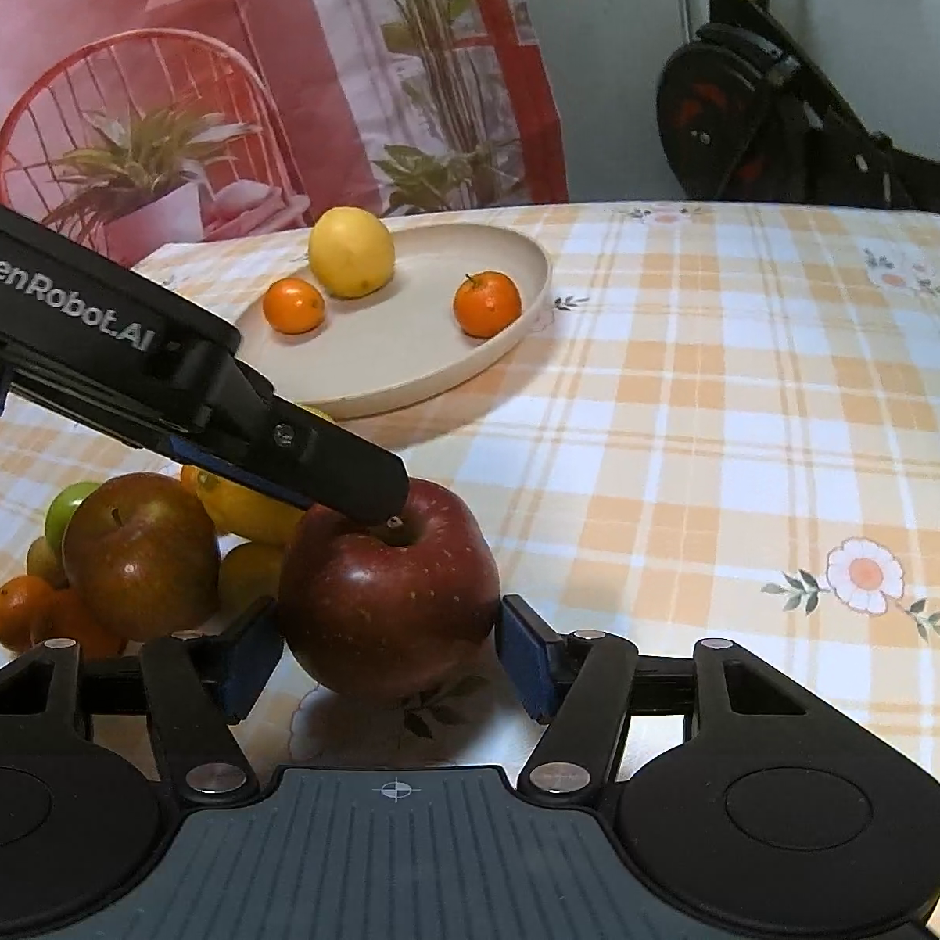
**If the camera focused exactly on the small orange at [487, 299], would the red apple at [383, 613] be blurred because it lies behind the focus or in front of the focus?**
In front of the focus.

**If an editor dragged the two together until they overlapped, respecting occlusion by depth, which of the lemon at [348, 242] or the red apple would stay fully visible?**
The red apple.

